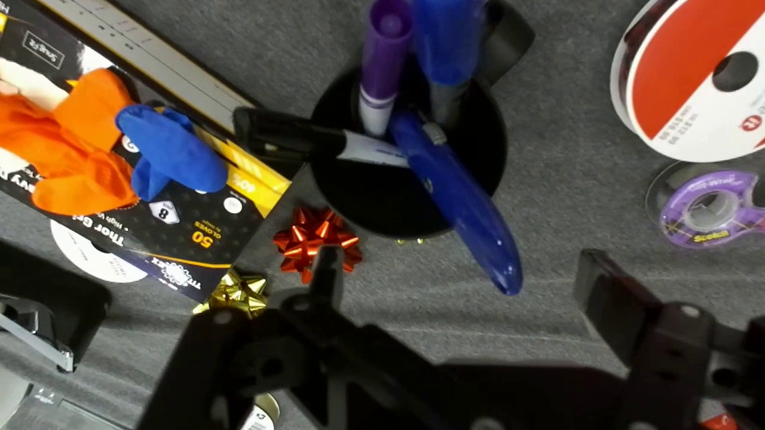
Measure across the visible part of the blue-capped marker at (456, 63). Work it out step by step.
True span: about 1.6 cm
Endpoints: (419, 63), (477, 63)
Span in pixels = 477 - 419 = 58 px
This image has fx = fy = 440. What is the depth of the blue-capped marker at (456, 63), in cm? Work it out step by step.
Depth = focal length * true span / span in pixels = 440 * 1.6 / 58 = 12.1 cm
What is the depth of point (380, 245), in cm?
33.8
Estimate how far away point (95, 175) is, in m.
0.238
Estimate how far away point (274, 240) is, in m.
0.321
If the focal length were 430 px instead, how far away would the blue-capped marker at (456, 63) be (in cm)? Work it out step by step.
Depth = focal length * true span / span in pixels = 430 * 1.6 / 58 = 11.9 cm
